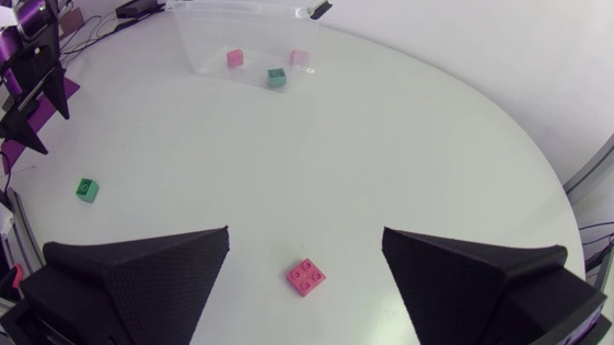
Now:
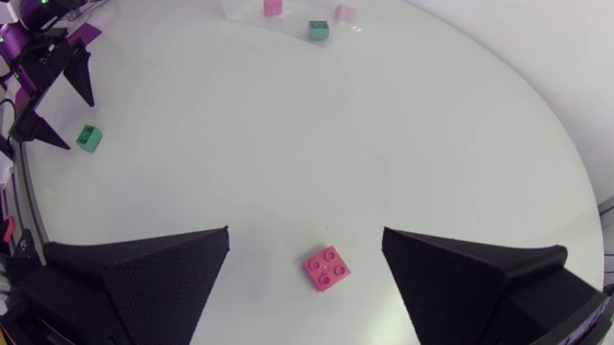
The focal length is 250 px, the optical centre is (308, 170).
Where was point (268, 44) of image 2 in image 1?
[234, 93]
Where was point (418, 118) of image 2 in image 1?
[370, 144]
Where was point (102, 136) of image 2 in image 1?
[99, 187]
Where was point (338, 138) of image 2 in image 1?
[302, 171]
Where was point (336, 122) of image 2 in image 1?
[299, 157]
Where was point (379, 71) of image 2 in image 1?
[332, 107]
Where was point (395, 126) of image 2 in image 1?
[350, 153]
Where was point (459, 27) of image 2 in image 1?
[405, 51]
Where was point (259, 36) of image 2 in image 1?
[226, 87]
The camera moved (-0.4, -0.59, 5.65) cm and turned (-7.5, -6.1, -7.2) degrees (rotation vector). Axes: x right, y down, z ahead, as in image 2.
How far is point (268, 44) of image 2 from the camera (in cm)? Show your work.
In image 1: (234, 93)
Lens distortion: too large to triangulate
Estimated depth ≈ 36.9 cm
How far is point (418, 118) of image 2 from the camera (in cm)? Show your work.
In image 1: (370, 144)
Lens distortion: too large to triangulate
Estimated depth ≈ 31.8 cm
